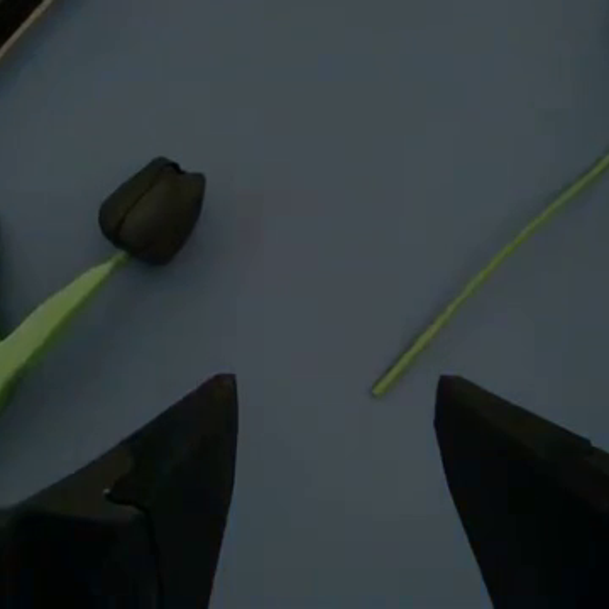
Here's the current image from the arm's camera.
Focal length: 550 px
(1) how far is the black tulip in front of gripper along the direction its pointing
Roughly is fine.
Solution: around 5 inches
(2) How far left or right of the fingertips is the black tulip? Roughly is fine.
Solution: 3 inches to the left
